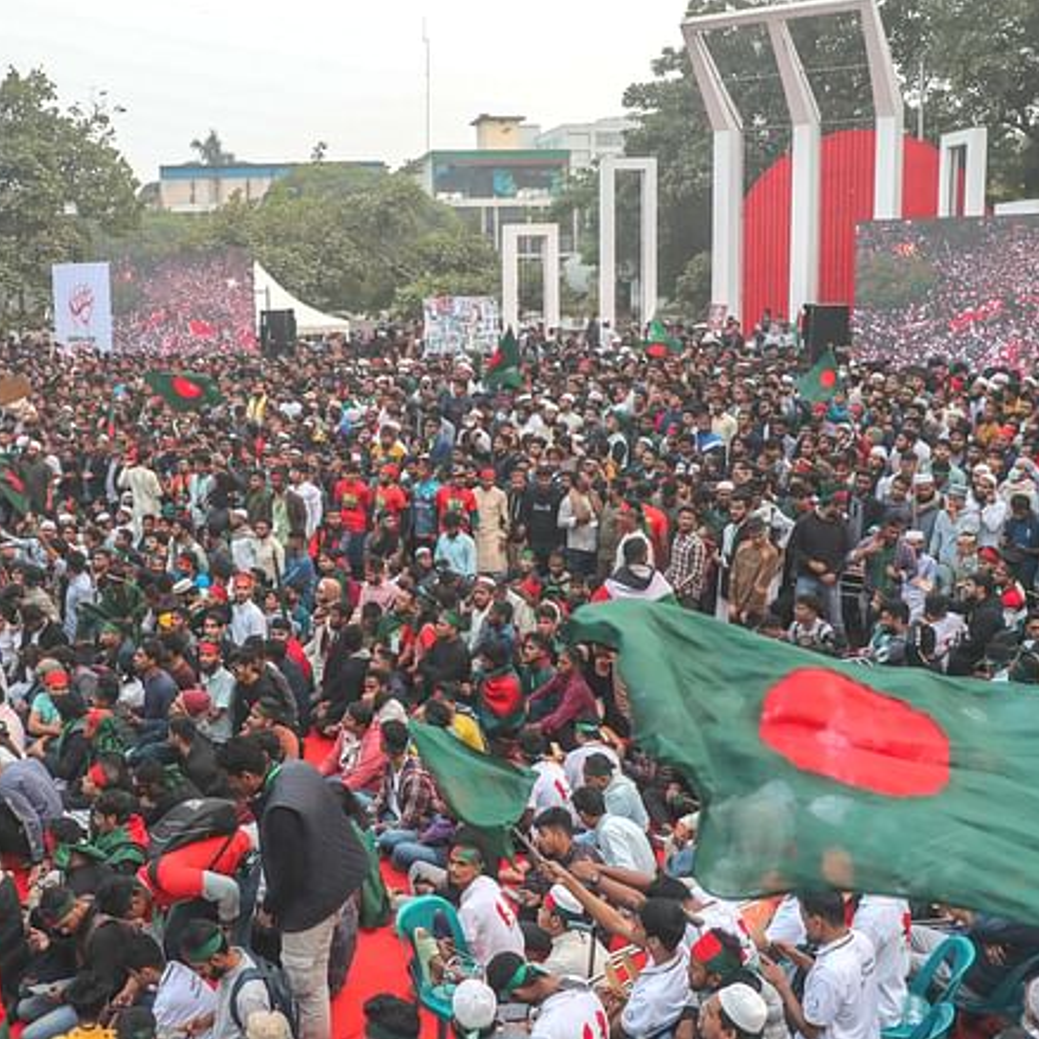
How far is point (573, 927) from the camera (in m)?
5.859
